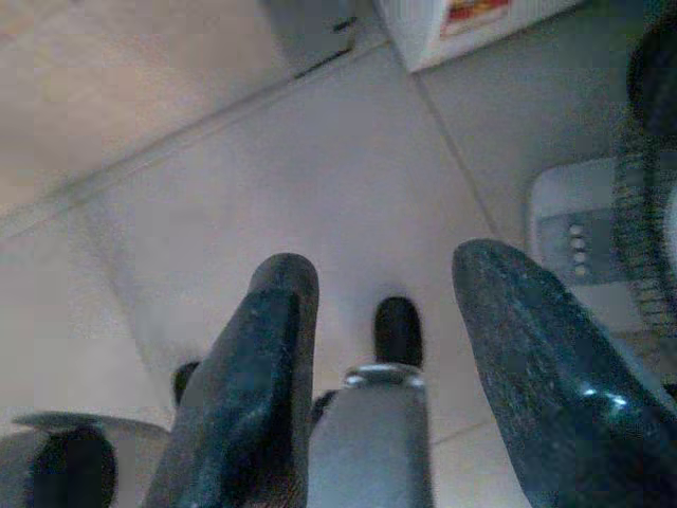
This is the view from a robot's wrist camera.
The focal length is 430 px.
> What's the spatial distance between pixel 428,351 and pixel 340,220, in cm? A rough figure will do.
24 cm.
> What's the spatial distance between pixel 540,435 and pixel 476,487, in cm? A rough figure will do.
65 cm.
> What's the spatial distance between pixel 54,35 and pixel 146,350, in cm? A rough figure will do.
48 cm.
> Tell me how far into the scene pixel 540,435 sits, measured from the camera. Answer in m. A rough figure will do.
0.06 m.
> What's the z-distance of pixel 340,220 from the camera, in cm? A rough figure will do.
66 cm.
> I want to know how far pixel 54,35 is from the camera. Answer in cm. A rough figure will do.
40 cm.
